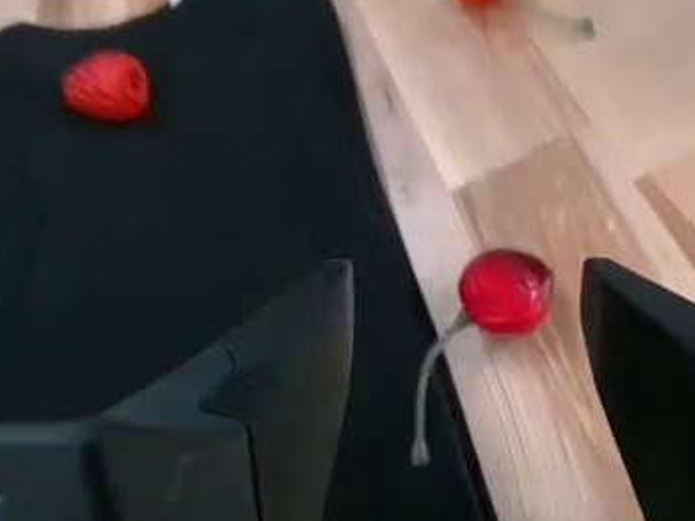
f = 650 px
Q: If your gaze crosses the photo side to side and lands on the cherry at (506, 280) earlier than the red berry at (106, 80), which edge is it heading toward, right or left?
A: left
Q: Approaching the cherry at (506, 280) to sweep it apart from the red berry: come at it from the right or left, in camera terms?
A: left
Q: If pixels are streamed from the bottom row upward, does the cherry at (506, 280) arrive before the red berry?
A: yes
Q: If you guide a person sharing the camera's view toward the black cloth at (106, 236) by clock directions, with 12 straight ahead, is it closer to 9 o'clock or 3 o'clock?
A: 9 o'clock
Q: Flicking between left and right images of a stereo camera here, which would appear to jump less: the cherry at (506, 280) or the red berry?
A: the red berry
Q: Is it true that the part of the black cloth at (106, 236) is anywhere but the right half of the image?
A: yes
